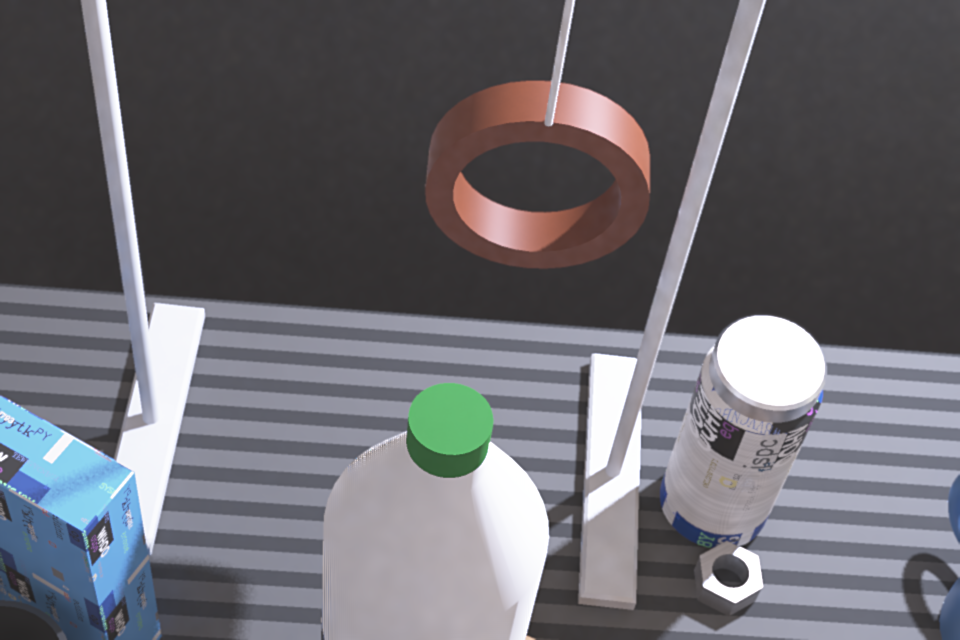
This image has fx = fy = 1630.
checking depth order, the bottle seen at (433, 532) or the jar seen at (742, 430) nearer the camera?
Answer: The bottle is in front.
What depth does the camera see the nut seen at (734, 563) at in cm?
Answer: About 89.3 cm.
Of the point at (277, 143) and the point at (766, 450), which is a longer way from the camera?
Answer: My answer is the point at (277, 143).
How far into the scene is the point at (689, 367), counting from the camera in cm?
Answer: It's roughly 97.9 cm from the lens.
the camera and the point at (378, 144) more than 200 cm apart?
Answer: nope
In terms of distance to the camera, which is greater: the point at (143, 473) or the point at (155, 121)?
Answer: The point at (155, 121) is further.
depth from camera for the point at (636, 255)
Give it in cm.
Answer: 130.3 cm or so.
